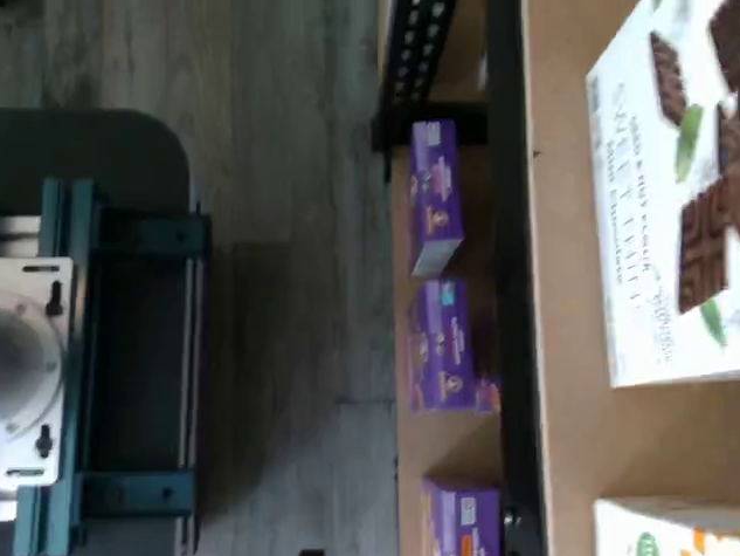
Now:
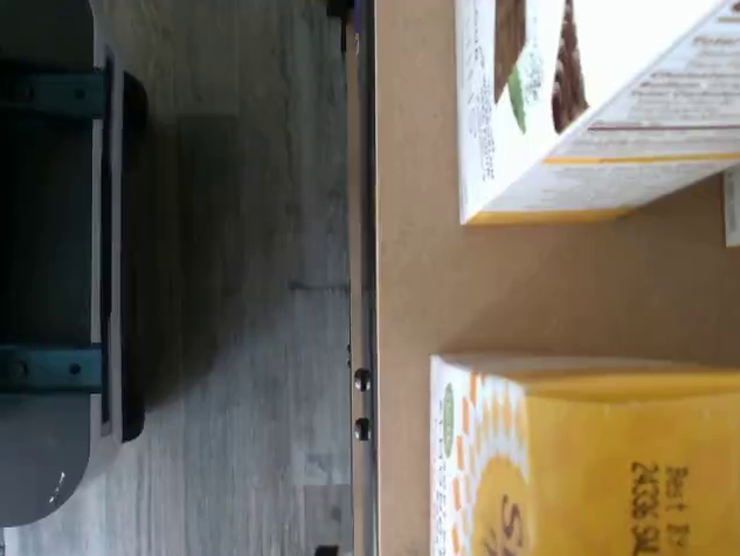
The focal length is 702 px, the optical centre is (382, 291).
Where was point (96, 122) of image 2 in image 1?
[189, 260]
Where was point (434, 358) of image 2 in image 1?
[600, 503]
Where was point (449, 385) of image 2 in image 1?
[646, 534]
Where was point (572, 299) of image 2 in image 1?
[707, 450]
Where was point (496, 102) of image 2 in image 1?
[680, 313]
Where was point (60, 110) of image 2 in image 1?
[162, 251]
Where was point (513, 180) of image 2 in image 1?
[703, 375]
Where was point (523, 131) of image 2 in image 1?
[721, 345]
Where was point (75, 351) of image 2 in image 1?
[168, 476]
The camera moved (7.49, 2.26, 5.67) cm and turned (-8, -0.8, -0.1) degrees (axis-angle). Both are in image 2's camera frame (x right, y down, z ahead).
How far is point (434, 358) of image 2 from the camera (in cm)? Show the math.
In image 1: (600, 503)
Lens distortion: small
Corrected for the turn = (600, 503) rotated by (8, 0.8, 0.1) degrees = (603, 401)
Parallax in x = 603 - 434 = 169 px
Pixels from centre = 603 - 382 = 221 px
Depth = (focal length * move right - pixels from centre * move ahead) / parallax = (702 * 7.49 - 221 * 5.67) / 169 = (5257.98 - 1253.07) / 169 = 4004.91 / 169 = 23.7 cm
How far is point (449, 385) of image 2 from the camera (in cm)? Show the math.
In image 1: (646, 534)
Lens distortion: small
Corrected for the turn = (646, 534) rotated by (8, 0.8, 0.1) degrees = (647, 430)
Parallax in x = 647 - 449 = 198 px
Pixels from centre = 647 - 382 = 265 px
Depth = (focal length * move right - pixels from centre * move ahead) / parallax = (702 * 7.49 - 265 * 5.67) / 198 = (5257.98 - 1502.55) / 198 = 3755.43 / 198 = 19.0 cm
